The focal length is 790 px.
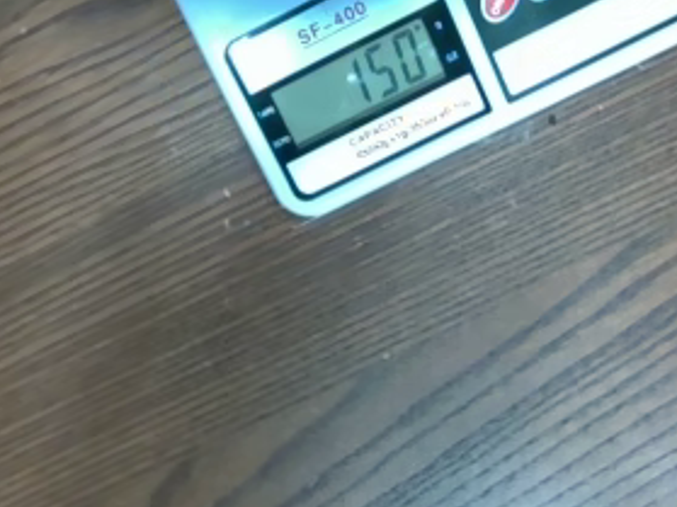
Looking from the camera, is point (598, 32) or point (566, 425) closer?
point (598, 32)

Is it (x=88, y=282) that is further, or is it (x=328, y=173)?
(x=88, y=282)

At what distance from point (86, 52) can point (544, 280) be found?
177mm

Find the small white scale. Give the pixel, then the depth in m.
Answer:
(331, 105), 0.252 m

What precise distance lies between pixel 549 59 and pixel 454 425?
0.433ft

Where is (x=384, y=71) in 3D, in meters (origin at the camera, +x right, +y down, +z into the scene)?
(0.014, -0.058, 0.251)

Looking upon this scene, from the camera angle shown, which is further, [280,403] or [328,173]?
[280,403]

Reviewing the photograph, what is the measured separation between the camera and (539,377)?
28.6 cm

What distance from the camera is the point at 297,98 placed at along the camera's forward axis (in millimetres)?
250

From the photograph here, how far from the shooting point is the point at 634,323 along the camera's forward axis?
0.28 metres

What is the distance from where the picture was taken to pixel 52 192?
27.4cm

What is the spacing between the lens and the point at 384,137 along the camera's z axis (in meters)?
0.26

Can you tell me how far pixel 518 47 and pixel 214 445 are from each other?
0.17 metres

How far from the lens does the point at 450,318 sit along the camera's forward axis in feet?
0.93

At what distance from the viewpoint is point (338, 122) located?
0.831 ft

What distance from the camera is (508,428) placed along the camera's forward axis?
0.949 ft

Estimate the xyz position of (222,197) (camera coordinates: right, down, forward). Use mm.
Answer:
(-41, -19, 274)

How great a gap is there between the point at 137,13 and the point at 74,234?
8.0 cm
